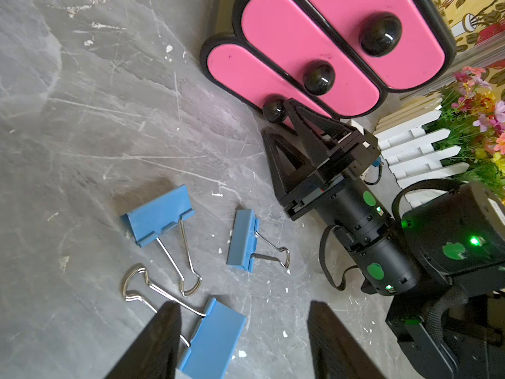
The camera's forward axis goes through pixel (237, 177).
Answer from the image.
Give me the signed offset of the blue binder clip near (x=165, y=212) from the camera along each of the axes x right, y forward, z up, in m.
[-0.058, 0.193, -0.028]
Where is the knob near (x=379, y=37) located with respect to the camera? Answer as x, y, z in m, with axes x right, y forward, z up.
[0.107, 0.192, 0.098]
